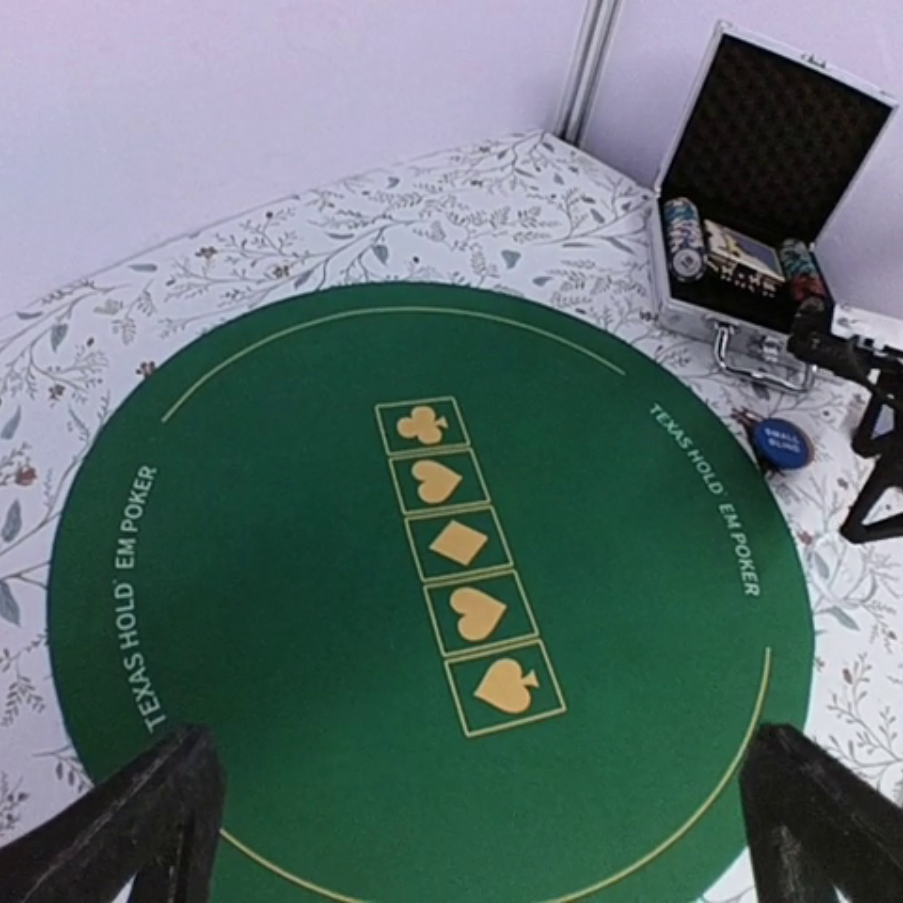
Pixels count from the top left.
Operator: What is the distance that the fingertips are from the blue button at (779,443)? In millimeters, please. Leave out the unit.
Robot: 430
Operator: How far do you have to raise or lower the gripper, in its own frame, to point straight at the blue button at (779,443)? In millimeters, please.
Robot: down: 107
